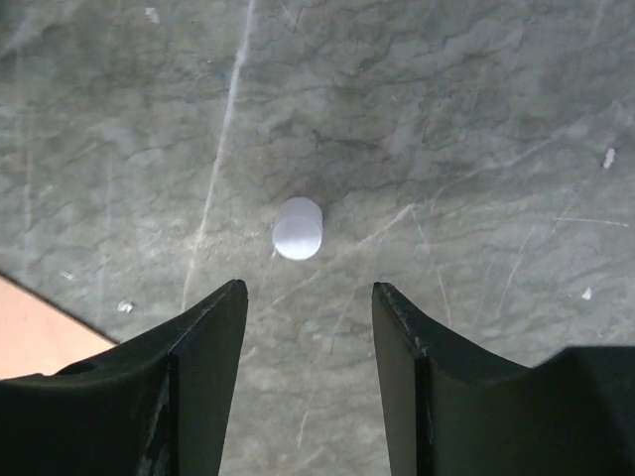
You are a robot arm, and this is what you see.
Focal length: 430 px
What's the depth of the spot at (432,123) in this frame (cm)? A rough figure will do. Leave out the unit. 17
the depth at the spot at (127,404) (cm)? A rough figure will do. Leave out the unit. 6
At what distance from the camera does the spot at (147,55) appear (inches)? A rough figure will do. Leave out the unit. 6
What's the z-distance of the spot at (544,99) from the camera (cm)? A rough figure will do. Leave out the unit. 17
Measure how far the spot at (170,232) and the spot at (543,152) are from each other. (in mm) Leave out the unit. 164
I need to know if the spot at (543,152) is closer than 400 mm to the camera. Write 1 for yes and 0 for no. 1
